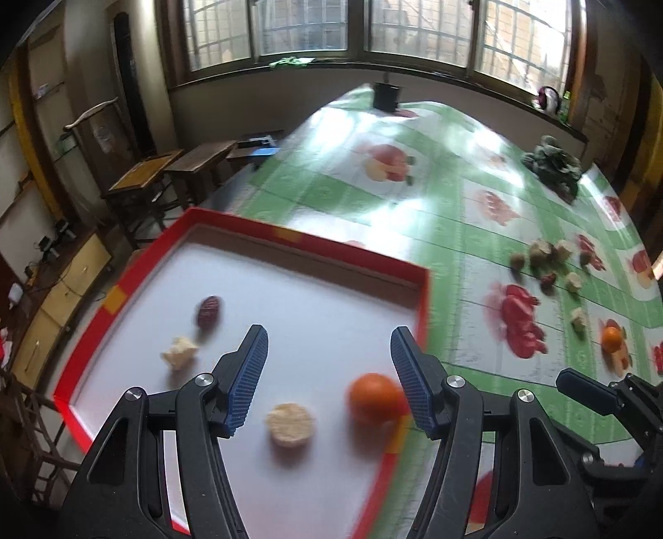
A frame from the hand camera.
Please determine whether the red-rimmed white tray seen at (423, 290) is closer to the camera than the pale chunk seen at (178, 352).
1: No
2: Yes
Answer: 1
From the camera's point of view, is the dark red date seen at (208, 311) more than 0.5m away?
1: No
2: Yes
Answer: 1
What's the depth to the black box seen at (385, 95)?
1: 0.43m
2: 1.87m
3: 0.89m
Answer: 1
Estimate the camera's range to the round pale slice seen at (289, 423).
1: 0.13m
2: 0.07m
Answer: 1
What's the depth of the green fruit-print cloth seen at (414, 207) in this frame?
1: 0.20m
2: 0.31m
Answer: 2
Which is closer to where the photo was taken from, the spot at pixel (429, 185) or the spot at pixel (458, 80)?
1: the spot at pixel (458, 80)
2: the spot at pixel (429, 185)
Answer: 2
